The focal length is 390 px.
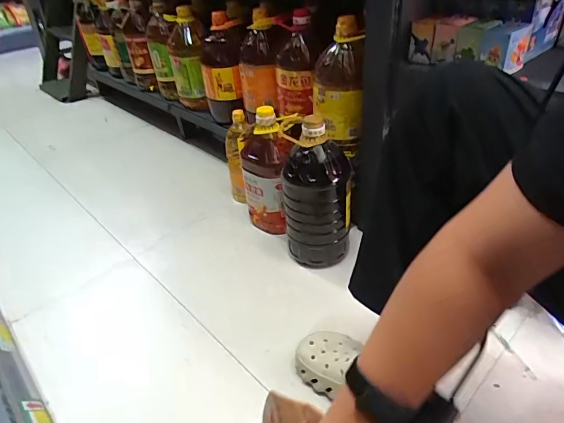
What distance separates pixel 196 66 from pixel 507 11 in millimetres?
1034

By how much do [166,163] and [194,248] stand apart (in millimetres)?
659

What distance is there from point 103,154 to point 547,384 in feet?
5.134

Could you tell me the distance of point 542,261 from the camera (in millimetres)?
285

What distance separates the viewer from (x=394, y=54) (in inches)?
29.42

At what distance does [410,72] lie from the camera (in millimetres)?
775

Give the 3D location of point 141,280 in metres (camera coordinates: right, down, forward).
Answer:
(-0.320, 0.158, 0.900)

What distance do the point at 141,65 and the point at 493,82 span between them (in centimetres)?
164.9

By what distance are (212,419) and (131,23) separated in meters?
1.672

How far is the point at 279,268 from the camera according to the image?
36.73 inches

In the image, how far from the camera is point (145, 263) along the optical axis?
95.8cm

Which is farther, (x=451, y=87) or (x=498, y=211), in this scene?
(x=451, y=87)

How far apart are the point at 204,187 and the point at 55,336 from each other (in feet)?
2.514

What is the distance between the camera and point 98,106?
2.121 metres

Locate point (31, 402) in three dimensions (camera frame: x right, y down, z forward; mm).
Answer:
(-346, 263, 543)

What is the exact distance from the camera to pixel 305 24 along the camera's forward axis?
97.6 centimetres

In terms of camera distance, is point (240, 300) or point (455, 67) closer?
point (455, 67)

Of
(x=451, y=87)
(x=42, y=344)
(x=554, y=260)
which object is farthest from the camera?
(x=42, y=344)

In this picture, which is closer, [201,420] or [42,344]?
[201,420]

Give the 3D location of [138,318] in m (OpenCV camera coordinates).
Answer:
(-0.299, 0.223, 0.819)

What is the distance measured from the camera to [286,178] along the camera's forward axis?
822 mm

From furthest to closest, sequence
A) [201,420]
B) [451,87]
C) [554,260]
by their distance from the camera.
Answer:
[201,420], [451,87], [554,260]

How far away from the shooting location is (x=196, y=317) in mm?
850
